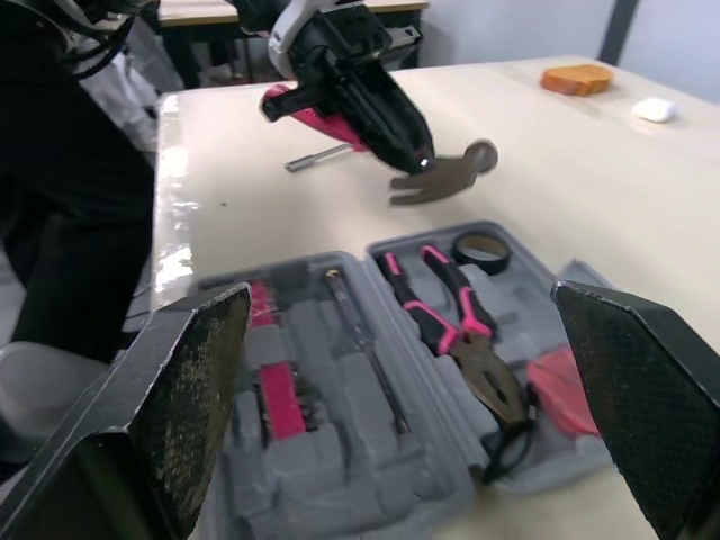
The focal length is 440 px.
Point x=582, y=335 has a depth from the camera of nine centimetres.
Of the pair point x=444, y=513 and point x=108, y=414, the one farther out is point x=444, y=513.
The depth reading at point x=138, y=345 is seven centimetres.
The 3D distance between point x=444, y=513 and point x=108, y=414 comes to eighteen centimetres.
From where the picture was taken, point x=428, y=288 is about thirty centimetres away.
